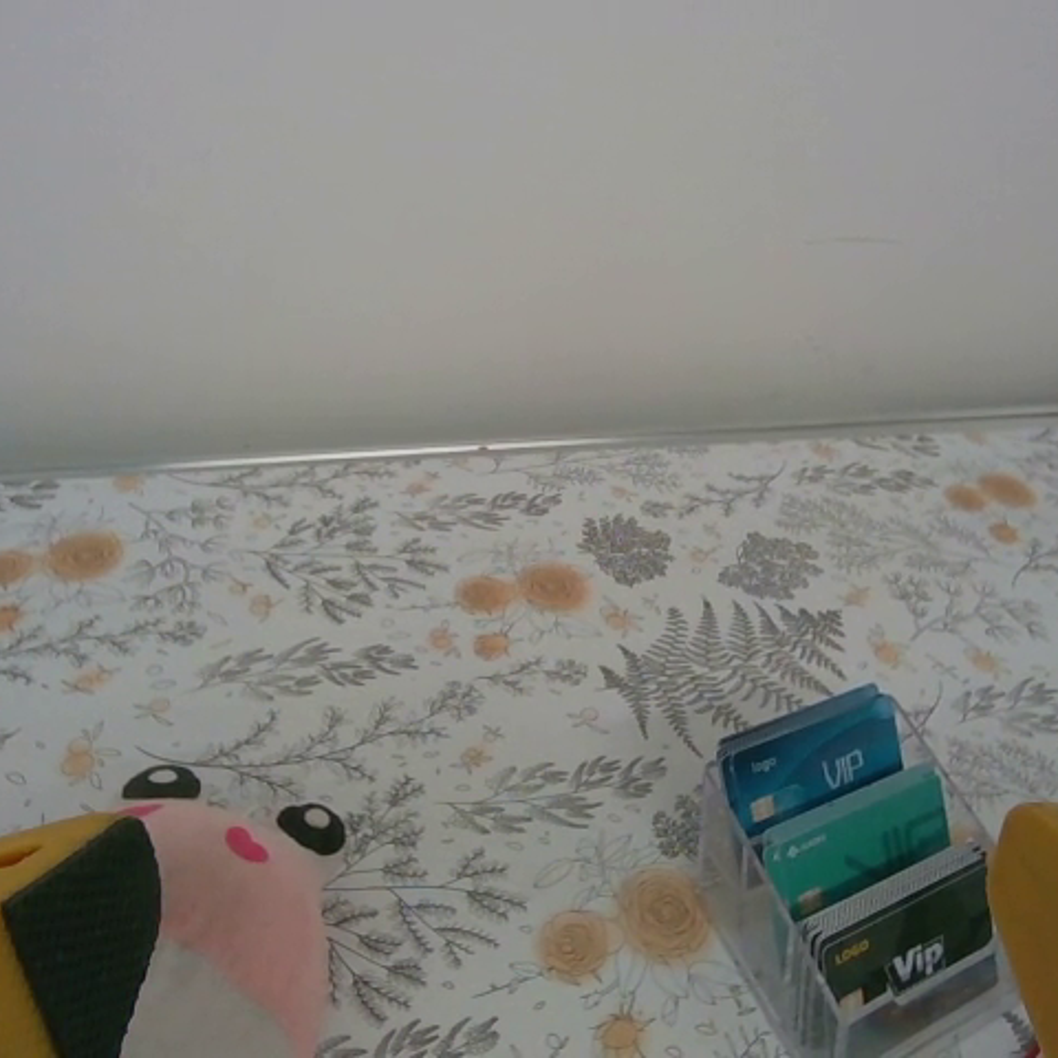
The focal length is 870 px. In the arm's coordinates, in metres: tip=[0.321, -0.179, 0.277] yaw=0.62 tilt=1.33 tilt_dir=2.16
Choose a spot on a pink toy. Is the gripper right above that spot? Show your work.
Pink toy: pixel (212, 929)
Where the gripper would land: below the image
Gap right in the image ≈ -0.089 m
Gap up in the image ≈ 0.076 m
Image right, in the arm's axes = (cos(yaw), sin(yaw)) = (cos(0.62), sin(0.62)) = (0.814, 0.581)
Image up, in the arm's axes = (-sin(yaw), cos(yaw)) = (-0.581, 0.814)
Move = gap right × image right + gap up × image up = -0.089 × (0.814, 0.581) + 0.076 × (-0.581, 0.814) = (-0.117, 0.010) m
New position = tip + move = (0.321, -0.179) + (-0.117, 0.010) = (0.204, -0.169) m
Length of the move = √((-0.117)² + 0.010²) = 0.117 m
Lined up (within 0.02 m)? 0.117 ≥ 0.02, so no
